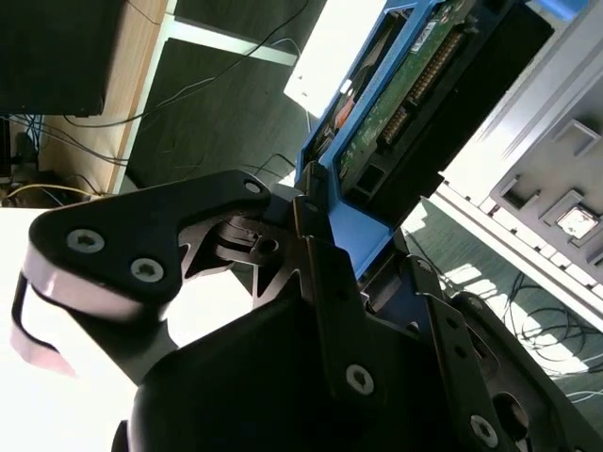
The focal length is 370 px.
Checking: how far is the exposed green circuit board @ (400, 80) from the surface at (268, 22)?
That's roughly 1696 mm.

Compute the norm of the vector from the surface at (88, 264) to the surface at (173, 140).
~2213 mm

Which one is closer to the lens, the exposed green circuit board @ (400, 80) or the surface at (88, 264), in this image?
The surface at (88, 264) sits closer.

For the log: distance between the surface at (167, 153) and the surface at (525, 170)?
They're about 2010 mm apart.

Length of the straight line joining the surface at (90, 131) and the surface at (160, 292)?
Around 1372 mm.

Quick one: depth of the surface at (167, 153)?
It's 2168 mm away.

